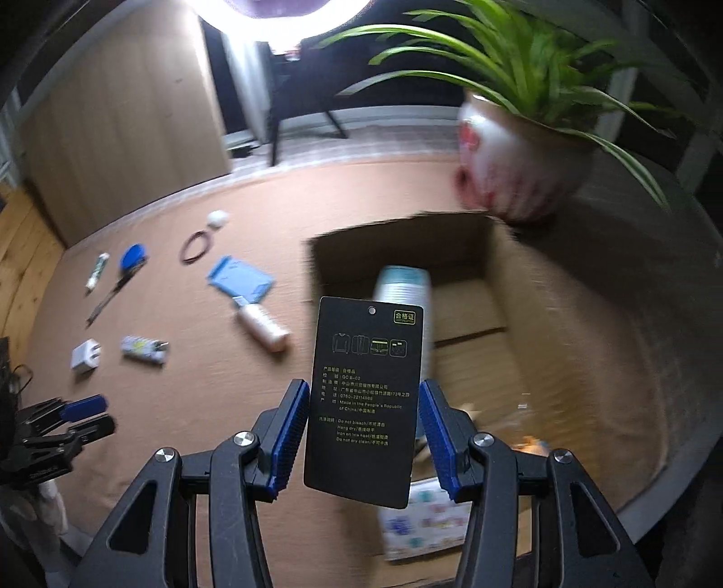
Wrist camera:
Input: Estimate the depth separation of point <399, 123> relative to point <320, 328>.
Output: about 33 cm
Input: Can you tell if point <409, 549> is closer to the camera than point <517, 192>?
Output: yes
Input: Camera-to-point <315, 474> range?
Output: about 11 cm
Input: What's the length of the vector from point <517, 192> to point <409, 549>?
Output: about 32 cm
